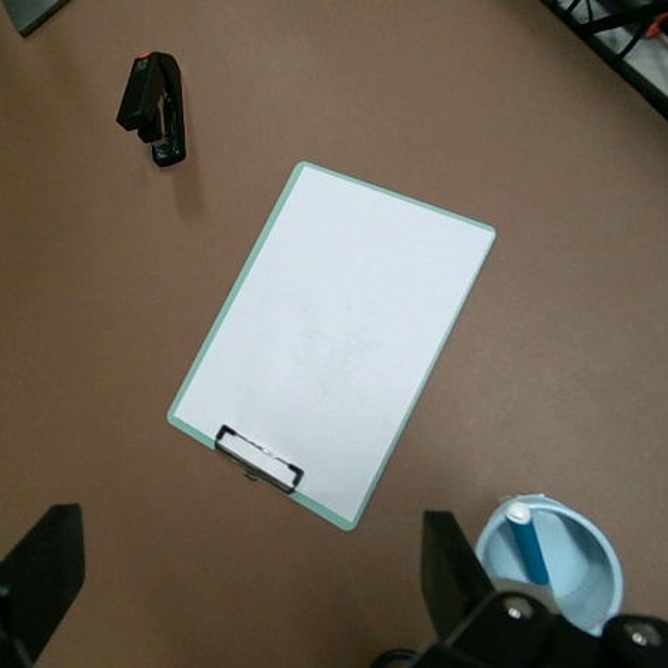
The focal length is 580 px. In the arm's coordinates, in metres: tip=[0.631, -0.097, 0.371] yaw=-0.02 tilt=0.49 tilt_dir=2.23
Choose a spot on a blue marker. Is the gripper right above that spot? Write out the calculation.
Blue marker: pixel (528, 542)
Where the gripper would land: (416, 482)
Error right in the image ≈ 0.084 m
Error up in the image ≈ -0.036 m
Image right, in the arm's axes = (cos(yaw), sin(yaw)) = (cos(-0.02), sin(-0.02)) = (1.000, -0.020)
Image up, in the arm's axes = (-sin(yaw), cos(yaw)) = (0.020, 1.000)
Move = error right × image right + error up × image up = 0.084 × (1.000, -0.020) + (-0.036) × (0.020, 1.000) = (0.083, -0.038) m
Goal = tip + move = (0.631, -0.097) + (0.083, -0.038) = (0.714, -0.135) m
Length of the move = √(0.083² + (-0.038)²) = 0.091 m
Lined up (within 0.02 m)? 0.091 ≥ 0.02, so no
